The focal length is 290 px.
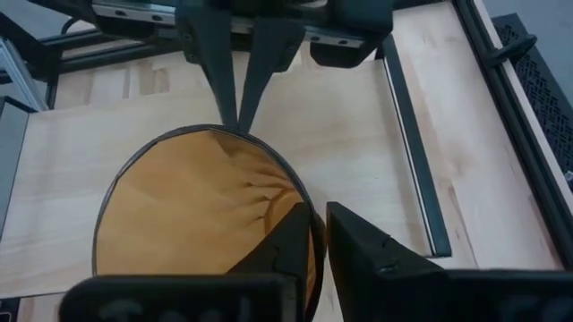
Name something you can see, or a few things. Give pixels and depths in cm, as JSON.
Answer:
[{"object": "shelf", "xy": [359, 134], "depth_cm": 27.7}]

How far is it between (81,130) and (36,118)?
6.1 cm

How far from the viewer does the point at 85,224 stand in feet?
0.91

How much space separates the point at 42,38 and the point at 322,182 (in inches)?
23.64

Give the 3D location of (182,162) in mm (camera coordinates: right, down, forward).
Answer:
(-50, 0, 138)

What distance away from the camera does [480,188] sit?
38.8cm

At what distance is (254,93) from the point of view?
0.558 feet

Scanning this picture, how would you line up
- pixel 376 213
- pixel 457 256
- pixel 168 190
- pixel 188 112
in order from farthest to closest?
1. pixel 457 256
2. pixel 188 112
3. pixel 376 213
4. pixel 168 190

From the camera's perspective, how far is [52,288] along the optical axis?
0.26 meters

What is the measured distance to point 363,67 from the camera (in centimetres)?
30.0

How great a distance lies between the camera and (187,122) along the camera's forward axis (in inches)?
11.92

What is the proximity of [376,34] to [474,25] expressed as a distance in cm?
39.0

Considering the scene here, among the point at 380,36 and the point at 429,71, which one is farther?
the point at 429,71

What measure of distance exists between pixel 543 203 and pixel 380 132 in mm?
269

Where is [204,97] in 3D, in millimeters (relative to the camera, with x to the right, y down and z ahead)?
(-88, -70, 311)

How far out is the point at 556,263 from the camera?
34.9 cm

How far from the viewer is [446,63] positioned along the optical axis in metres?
0.45
